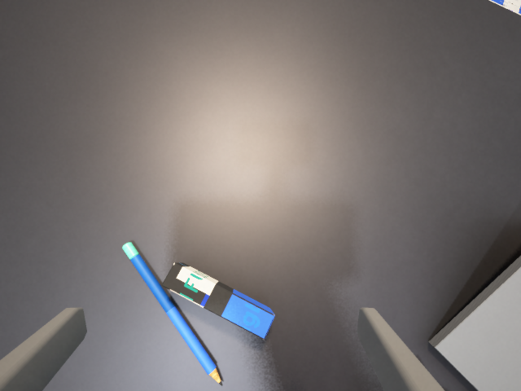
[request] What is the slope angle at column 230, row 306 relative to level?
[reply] ~0 deg
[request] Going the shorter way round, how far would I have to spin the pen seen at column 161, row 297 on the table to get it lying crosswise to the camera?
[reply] ~52 deg
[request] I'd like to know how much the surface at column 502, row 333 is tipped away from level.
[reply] ~16 deg
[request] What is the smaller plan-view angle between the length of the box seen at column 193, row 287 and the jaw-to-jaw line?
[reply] ~26 deg
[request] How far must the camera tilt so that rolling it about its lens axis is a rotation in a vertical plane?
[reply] ~75 deg
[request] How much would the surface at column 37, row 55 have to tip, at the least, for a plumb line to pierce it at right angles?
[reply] ~0 deg
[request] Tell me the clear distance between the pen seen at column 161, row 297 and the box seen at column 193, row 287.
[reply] ~8 mm
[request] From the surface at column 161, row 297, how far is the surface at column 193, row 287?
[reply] ~39 mm
